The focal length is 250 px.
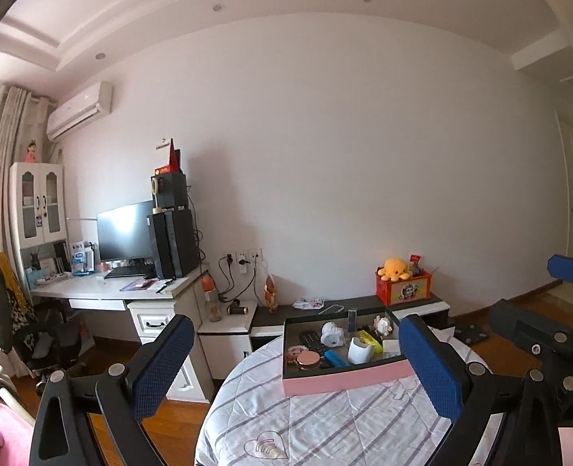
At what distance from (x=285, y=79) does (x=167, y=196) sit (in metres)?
1.067

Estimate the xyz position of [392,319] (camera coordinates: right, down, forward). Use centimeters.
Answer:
(26.6, 21.7, 55.7)

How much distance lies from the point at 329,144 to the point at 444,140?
88.5 cm

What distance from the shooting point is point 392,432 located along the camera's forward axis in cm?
26.0

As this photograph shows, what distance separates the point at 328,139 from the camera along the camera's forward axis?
58.28 inches

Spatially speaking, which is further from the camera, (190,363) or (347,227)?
(347,227)

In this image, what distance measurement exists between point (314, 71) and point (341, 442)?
1845 millimetres

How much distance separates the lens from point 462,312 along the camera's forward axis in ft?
5.157

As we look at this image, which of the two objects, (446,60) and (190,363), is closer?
(190,363)

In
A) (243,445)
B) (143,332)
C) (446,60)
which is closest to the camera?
(243,445)

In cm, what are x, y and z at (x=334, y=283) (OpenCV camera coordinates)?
(31.2, 32.6, 156.4)

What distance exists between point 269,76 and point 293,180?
29.92 inches

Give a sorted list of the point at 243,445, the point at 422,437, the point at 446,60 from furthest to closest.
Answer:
1. the point at 446,60
2. the point at 243,445
3. the point at 422,437

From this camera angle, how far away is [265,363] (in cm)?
50.5

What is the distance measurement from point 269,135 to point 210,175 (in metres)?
0.451

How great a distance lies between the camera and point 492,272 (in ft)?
5.030

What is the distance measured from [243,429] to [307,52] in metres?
1.966

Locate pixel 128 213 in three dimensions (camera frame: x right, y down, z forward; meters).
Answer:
(-1.043, -0.139, 1.395)

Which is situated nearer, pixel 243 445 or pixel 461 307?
pixel 243 445

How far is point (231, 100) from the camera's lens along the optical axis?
1.471m

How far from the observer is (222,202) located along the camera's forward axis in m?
1.531

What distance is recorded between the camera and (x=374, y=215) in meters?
1.517

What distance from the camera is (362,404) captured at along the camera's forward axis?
1.122 ft
